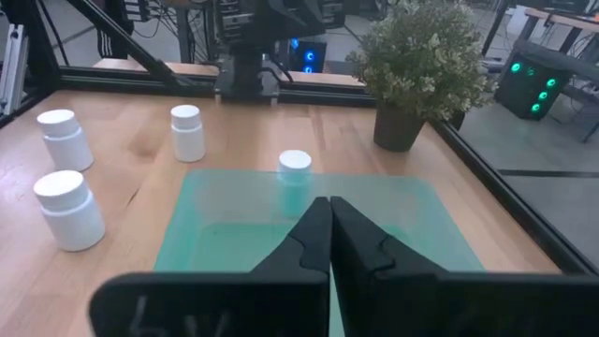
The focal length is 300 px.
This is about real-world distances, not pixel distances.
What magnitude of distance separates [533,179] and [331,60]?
88.35 inches

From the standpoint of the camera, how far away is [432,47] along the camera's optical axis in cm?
37.3

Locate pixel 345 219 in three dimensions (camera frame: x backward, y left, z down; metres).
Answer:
(-0.087, -0.013, 0.014)

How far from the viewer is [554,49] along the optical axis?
330.4 cm

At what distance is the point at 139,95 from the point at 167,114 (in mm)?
99

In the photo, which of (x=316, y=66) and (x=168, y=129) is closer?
(x=168, y=129)

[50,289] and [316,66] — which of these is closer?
[50,289]

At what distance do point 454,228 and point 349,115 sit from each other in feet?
1.195

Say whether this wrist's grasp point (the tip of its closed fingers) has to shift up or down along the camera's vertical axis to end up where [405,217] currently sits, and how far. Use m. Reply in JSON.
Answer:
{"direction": "down", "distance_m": 0.037}

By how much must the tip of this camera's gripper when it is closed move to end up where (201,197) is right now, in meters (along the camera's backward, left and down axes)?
(-0.203, 0.110, 0.011)

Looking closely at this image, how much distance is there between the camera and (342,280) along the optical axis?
87 millimetres

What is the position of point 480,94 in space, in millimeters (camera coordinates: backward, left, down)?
(-404, -242, -100)

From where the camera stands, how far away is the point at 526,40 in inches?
135.54

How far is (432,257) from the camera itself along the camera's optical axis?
11.99 inches

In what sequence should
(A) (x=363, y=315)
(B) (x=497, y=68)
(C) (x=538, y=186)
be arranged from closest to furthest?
(A) (x=363, y=315), (C) (x=538, y=186), (B) (x=497, y=68)

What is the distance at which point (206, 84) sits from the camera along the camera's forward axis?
58.7 centimetres

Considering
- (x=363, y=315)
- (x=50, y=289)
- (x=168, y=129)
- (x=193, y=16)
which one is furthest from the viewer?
(x=193, y=16)

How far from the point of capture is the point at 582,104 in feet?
9.886

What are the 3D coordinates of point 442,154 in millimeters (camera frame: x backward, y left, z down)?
(-515, -242, -24)

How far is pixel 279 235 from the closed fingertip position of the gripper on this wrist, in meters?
0.231

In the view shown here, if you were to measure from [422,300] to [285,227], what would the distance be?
0.999 ft

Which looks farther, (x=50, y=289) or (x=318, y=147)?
(x=318, y=147)

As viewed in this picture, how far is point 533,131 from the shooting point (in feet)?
9.229

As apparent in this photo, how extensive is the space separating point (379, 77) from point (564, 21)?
12.676 ft

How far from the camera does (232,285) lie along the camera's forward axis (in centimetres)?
3.5

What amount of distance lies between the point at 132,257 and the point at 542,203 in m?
2.358

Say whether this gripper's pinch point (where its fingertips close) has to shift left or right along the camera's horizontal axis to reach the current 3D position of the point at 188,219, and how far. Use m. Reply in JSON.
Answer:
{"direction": "left", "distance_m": 0.116}
